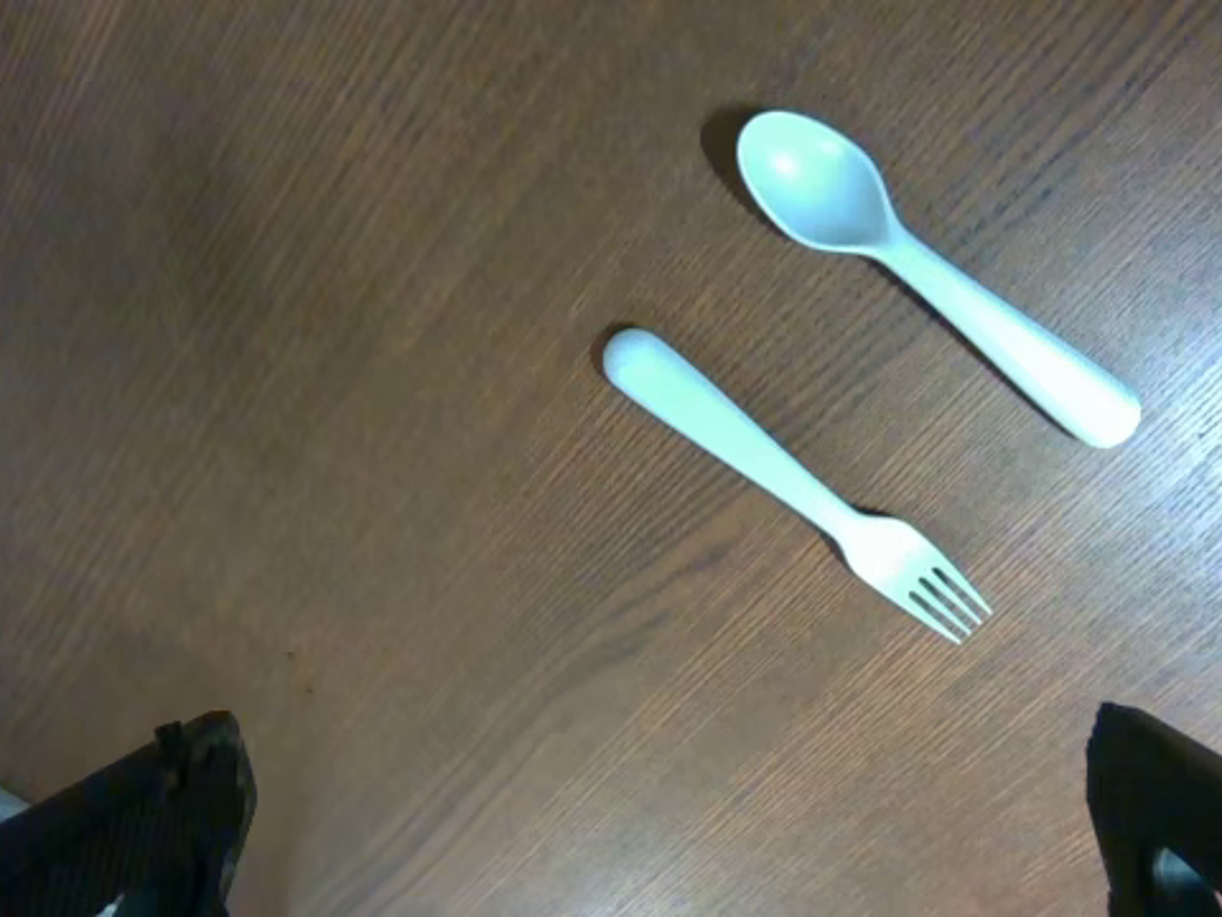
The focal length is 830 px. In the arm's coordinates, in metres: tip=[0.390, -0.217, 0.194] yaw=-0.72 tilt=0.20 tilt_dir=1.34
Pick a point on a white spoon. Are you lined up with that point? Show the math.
White spoon: pixel (810, 174)
Going straight down, the gripper lands at: (705, 418)
Offset right in the picture: about 0.031 m
Offset up in the picture: about 0.079 m
Picture right, in the arm's axes = (cos(yaw), sin(yaw)) = (cos(-0.72), sin(-0.72)) = (0.752, -0.659)
Picture up, in the arm's axes = (-sin(yaw), cos(yaw)) = (0.659, 0.752)
Move = offset right * picture right + offset up * picture up = 0.031 * (0.752, -0.659) + 0.079 * (0.659, 0.752) = (0.075, 0.039) m
New position = tip + move = (0.390, -0.217) + (0.075, 0.039) = (0.465, -0.178) m
Distance to move = sqrt(0.075^2 + 0.039^2) = 0.085 m
Lined up (within 0.02 m)? 0.085 >= 0.02, so no
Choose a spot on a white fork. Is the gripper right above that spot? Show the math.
White fork: pixel (889, 551)
Going straight down, the gripper lands at: (705, 418)
Offset right in the picture: about 0.066 m
Offset up in the picture: about -0.047 m
Picture right, in the arm's axes = (cos(yaw), sin(yaw)) = (cos(-0.72), sin(-0.72)) = (0.752, -0.659)
Picture up, in the arm's axes = (-sin(yaw), cos(yaw)) = (0.659, 0.752)
Move = offset right * picture right + offset up * picture up = 0.066 * (0.752, -0.659) + (-0.047) * (0.659, 0.752) = (0.019, -0.079) m
New position = tip + move = (0.390, -0.217) + (0.019, -0.079) = (0.409, -0.296) m
Distance to move = sqrt(0.019^2 + (-0.079)^2) = 0.081 m
Lined up (within 0.02 m)? 0.081 >= 0.02, so no
